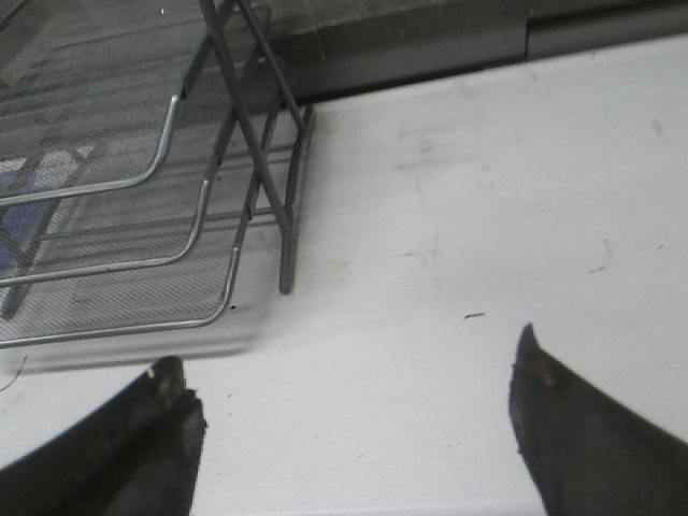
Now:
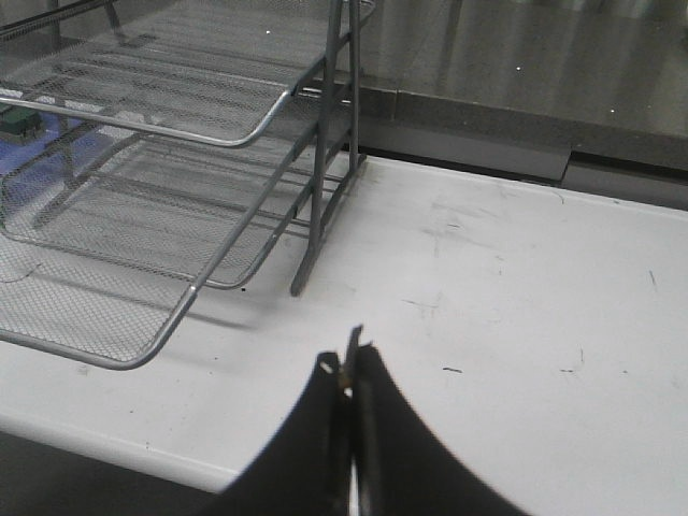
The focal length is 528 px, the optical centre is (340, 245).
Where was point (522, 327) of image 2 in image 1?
[534, 238]
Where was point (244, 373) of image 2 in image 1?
[262, 401]
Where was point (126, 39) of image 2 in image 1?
[5, 89]
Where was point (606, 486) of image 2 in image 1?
[675, 386]
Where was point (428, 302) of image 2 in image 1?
[427, 248]
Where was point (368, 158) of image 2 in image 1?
[315, 108]
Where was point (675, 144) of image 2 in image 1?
out of view
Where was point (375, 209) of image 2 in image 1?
[341, 163]
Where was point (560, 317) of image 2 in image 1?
[570, 211]
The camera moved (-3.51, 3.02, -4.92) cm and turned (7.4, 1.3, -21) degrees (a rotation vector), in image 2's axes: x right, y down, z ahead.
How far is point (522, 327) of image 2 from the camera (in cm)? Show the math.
Same point in image 1: (534, 238)
Lens distortion: small
Corrected for the turn = (534, 238) rotated by (-7.4, -1.3, 21) degrees = (501, 373)
Parallax in y = 373 - 327 = 46 px
Pixels from centre = 373 - 245 = 128 px
Depth = (focal length · move down - pixels from centre · move ahead) / parallax = (528 · 3.02 - 128 · (-4.92)) / 46 = (1594.56 - (-629.76)) / 46 = 2224.32 / 46 = 48.4 cm
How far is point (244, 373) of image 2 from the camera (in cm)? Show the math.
Same point in image 1: (262, 401)
Lens distortion: small
Corrected for the turn = (262, 401) rotated by (-7.4, -1.3, 21) degrees = (180, 435)
Parallax in x = 180 - 244 = -64 px
Pixels from centre = 180 - 340 = -160 px
Depth = (focal length · move right - pixels from centre · move ahead) / parallax = (528 · (-3.51) - (-160) · (-4.92)) / (-64) = (-1853.28 - 787.2) / (-64) = -2640.48 / (-64) = 41.3 cm
